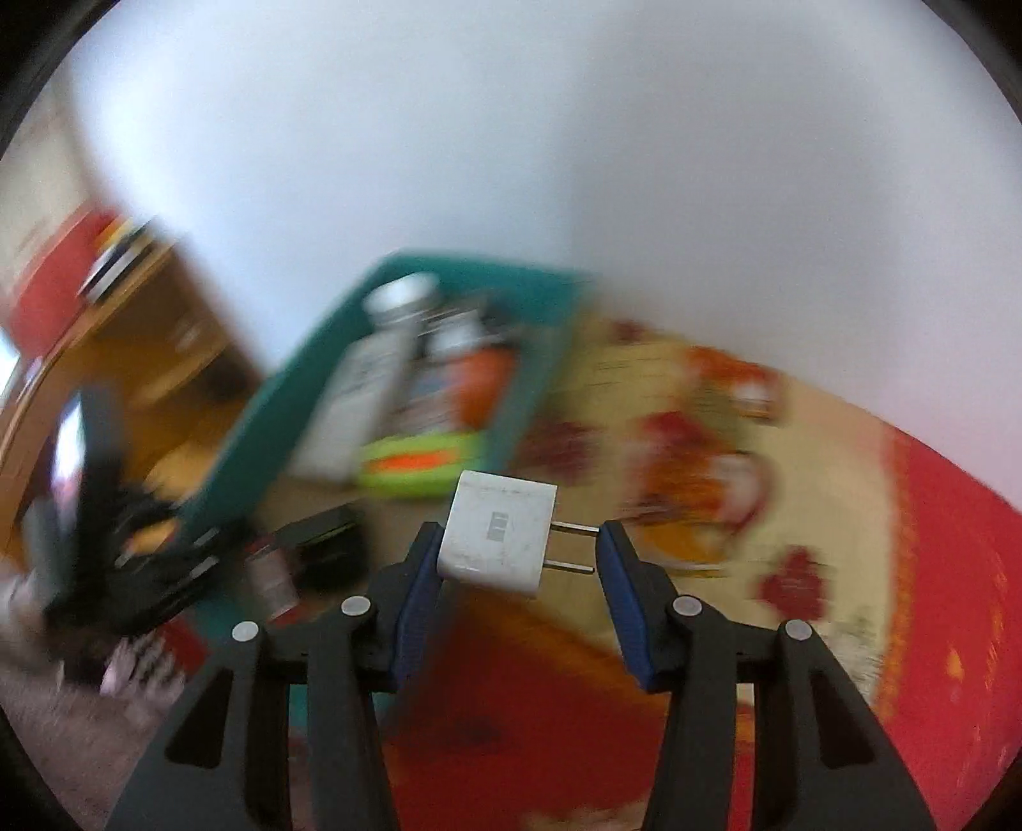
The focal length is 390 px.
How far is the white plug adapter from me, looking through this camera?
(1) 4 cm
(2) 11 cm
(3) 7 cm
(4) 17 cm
(2)
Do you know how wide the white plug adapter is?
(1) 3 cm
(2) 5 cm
(1)
